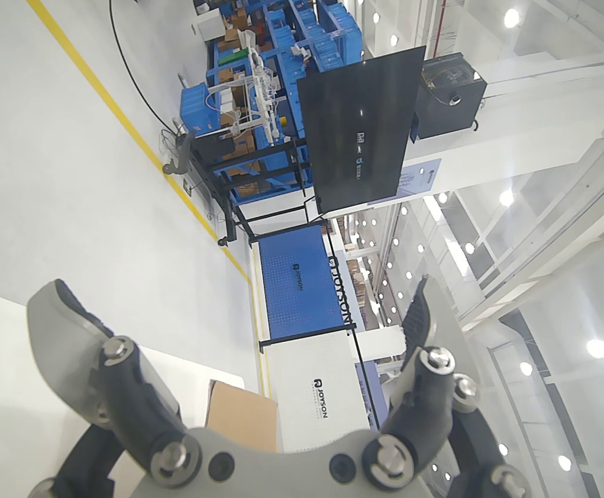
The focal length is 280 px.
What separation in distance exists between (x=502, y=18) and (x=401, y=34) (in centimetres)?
153.0

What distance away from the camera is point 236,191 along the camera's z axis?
317.6 cm

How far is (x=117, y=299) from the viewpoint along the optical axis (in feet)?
3.98

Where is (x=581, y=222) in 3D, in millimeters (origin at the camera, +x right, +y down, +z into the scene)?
(3228, -317, 3286)

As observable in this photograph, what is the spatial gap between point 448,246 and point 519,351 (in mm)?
2041

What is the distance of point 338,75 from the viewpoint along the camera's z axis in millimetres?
1788

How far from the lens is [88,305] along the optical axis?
3.417 feet

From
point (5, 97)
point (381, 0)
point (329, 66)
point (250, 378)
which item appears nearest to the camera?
point (5, 97)

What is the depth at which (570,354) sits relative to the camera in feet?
12.63

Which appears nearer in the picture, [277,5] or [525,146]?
[525,146]

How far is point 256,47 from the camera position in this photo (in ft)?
11.24

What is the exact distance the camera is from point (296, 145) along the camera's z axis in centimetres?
240.0

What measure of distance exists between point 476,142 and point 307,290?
7.806ft

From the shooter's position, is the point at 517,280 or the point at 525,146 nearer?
the point at 525,146

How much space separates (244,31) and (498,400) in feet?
22.57

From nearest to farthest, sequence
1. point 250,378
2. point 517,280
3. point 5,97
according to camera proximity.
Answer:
point 5,97 < point 250,378 < point 517,280

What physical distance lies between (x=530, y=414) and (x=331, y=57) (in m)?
5.87

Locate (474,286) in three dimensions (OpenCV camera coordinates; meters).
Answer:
(2.890, 0.628, 4.820)

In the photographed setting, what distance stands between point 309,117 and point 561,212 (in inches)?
140.52

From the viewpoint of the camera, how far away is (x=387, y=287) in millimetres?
5873

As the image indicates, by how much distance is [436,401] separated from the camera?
71mm

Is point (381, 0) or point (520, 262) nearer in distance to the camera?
point (520, 262)

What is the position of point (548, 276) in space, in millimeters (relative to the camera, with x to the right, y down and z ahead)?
(3534, 389, 4099)
